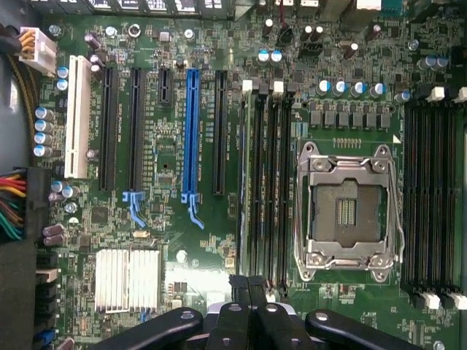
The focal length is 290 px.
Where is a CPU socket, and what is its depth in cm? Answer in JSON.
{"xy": [347, 226], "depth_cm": 21.2}
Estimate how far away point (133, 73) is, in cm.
20.4
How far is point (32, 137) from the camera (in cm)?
20.9
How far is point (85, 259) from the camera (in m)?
0.211
